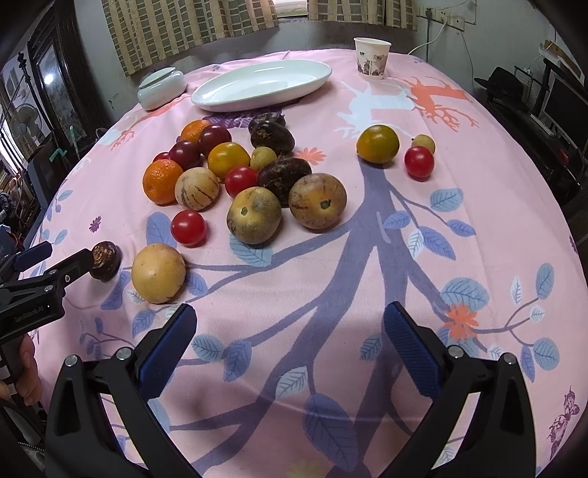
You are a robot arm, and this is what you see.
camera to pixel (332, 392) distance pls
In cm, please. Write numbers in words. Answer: Eleven centimetres.
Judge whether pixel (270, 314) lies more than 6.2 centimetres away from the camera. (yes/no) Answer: Yes.
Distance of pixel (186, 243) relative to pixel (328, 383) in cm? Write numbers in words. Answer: Fourteen centimetres.
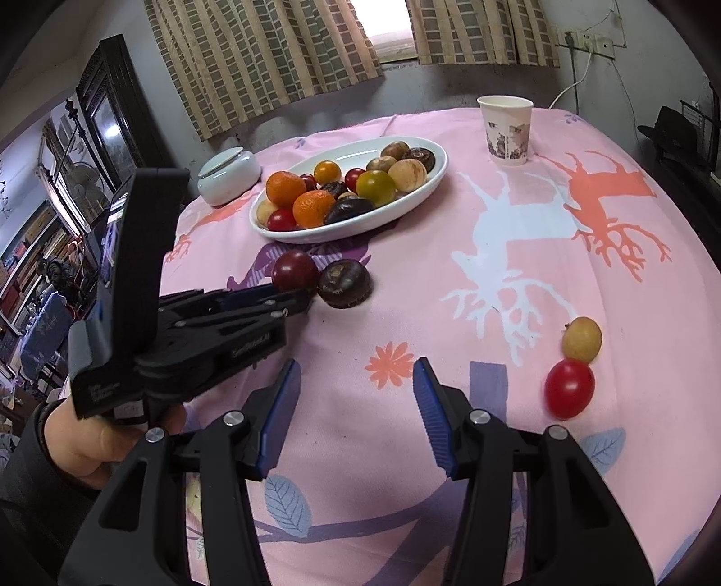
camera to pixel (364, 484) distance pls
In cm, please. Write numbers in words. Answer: Thirteen centimetres.
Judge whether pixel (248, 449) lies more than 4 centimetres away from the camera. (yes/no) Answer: Yes.
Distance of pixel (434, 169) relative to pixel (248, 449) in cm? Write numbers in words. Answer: Thirty-three centimetres.
